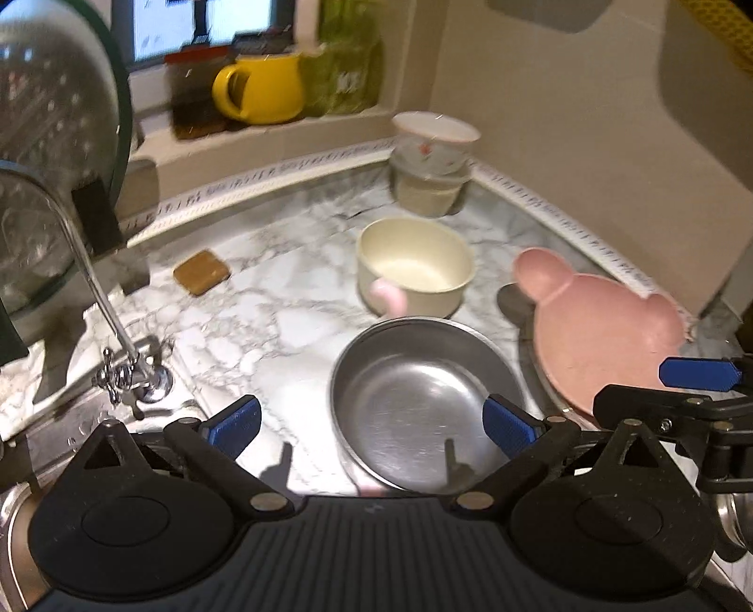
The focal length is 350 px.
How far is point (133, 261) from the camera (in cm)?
30.7
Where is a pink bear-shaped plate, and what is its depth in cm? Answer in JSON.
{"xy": [607, 339], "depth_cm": 31.2}
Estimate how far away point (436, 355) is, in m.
0.26
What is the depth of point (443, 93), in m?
0.45
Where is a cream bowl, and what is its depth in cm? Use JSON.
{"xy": [414, 273], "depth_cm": 38.2}
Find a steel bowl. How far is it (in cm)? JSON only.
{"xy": [414, 400], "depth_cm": 24.6}
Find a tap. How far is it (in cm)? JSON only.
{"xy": [123, 372], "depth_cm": 23.2}
